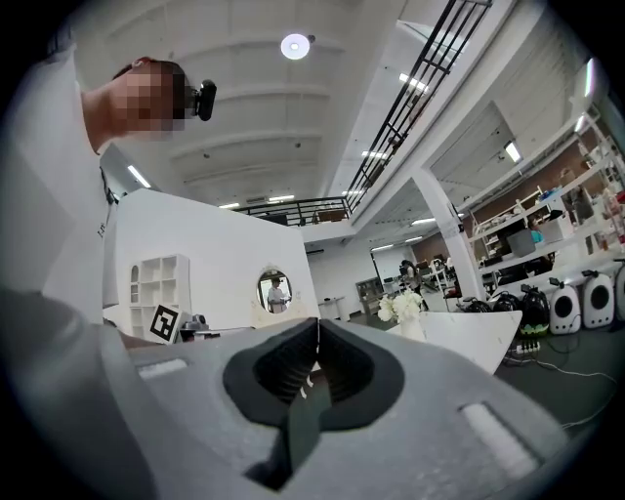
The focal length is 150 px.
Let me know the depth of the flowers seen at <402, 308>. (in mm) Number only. 418
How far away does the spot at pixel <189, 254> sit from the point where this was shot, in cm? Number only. 179.9
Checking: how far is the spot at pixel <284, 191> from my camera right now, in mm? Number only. 7167
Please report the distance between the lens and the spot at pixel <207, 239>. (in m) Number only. 1.928
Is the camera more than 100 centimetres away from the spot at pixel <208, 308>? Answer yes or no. yes
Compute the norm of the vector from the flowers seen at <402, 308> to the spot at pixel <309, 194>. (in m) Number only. 8.022
